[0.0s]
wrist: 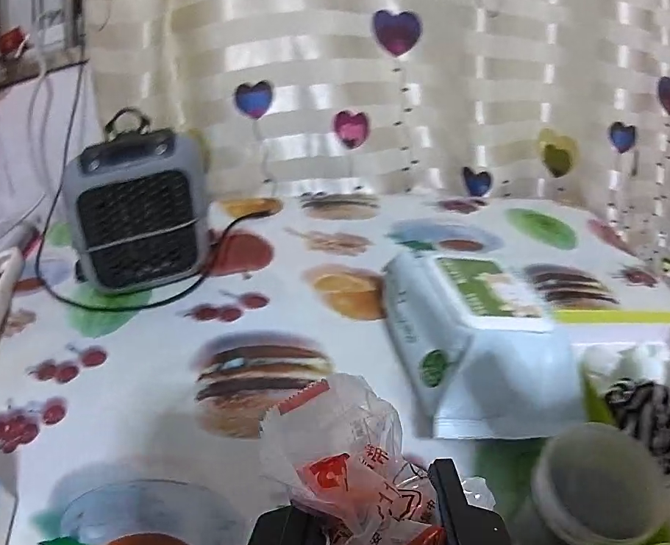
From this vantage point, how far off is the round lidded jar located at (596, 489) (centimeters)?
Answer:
16.1
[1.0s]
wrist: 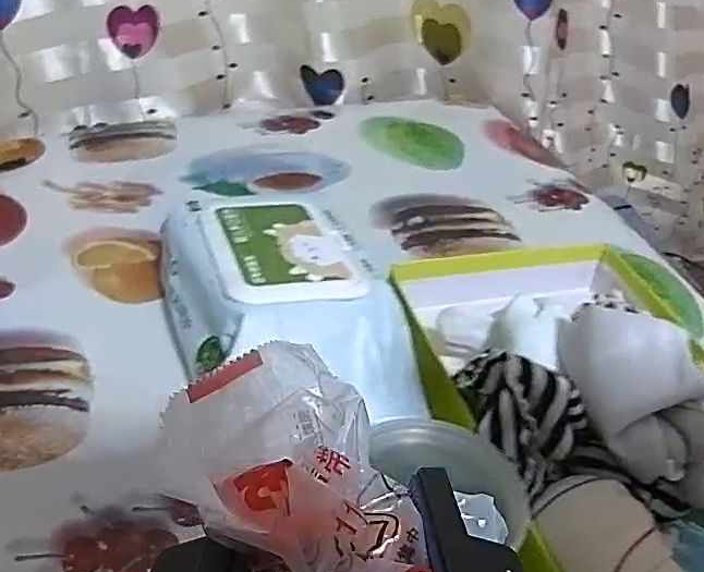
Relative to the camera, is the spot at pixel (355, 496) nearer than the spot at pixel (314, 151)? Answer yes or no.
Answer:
Yes
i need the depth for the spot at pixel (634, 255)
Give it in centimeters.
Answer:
47.1
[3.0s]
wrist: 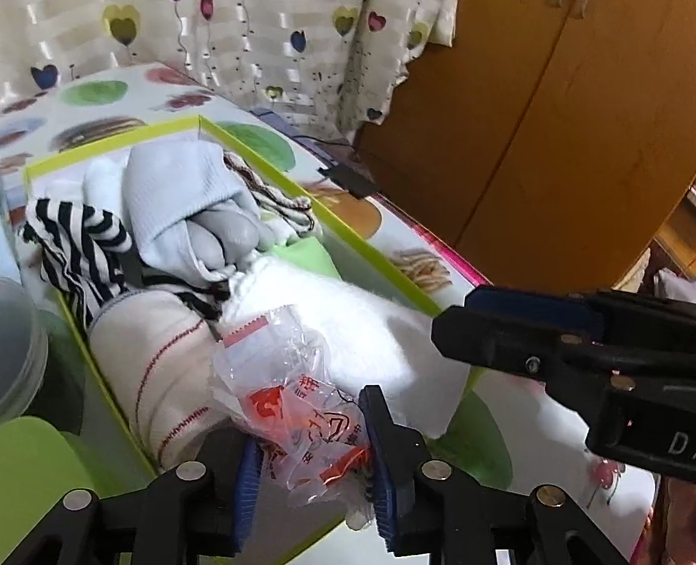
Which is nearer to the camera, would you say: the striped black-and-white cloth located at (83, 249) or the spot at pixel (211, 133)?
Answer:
striped black-and-white cloth located at (83, 249)
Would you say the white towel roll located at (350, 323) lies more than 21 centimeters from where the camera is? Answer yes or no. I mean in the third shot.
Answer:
No
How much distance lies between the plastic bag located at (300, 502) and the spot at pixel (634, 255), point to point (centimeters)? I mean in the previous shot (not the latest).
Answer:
43.8
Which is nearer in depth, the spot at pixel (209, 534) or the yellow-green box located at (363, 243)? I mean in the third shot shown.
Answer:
spot at pixel (209, 534)
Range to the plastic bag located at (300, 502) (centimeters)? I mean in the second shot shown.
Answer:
9.5
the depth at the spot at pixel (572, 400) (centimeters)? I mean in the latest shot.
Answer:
9.0
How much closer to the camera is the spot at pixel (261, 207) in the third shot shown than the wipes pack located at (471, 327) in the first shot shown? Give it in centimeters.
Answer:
4.5
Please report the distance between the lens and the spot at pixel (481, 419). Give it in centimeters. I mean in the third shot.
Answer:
19.6
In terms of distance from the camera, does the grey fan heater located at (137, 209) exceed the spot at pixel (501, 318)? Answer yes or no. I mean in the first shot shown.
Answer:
Yes
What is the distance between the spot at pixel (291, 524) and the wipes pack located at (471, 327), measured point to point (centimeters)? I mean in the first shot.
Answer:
18.1
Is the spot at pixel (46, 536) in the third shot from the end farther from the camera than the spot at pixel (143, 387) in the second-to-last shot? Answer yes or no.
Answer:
No
